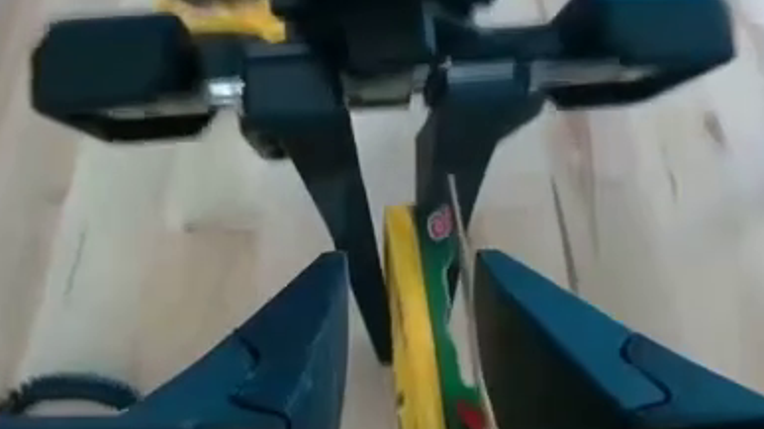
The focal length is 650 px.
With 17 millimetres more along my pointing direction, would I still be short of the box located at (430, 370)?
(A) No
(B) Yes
(B) Yes

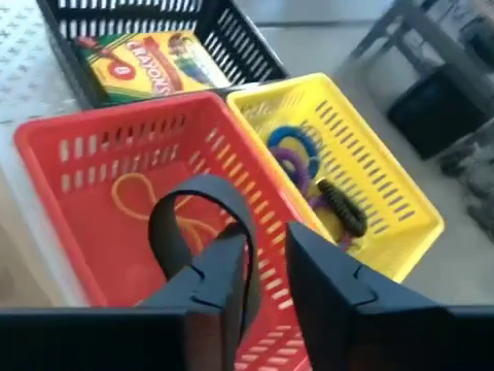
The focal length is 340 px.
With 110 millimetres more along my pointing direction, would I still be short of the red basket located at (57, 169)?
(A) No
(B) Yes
(A) No

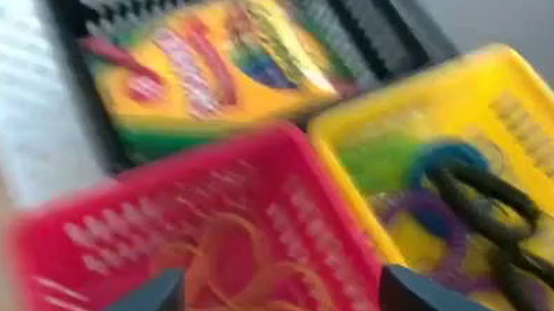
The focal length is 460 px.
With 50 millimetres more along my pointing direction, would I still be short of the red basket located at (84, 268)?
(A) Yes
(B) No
(A) Yes

